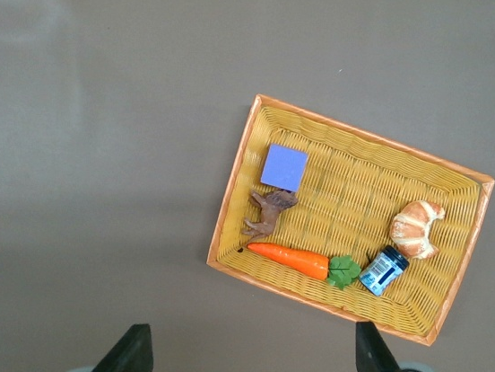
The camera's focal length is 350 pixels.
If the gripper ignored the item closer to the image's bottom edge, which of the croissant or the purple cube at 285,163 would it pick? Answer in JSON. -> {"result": "the purple cube"}
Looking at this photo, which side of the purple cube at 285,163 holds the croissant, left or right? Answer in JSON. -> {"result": "right"}
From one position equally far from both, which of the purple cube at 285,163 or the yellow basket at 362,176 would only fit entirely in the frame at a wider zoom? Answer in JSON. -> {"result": "the yellow basket"}
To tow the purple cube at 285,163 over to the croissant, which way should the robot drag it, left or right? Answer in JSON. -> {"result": "right"}
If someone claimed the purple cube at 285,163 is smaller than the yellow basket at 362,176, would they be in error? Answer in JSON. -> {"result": "no"}
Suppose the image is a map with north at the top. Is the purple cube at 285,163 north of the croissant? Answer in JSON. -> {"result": "yes"}
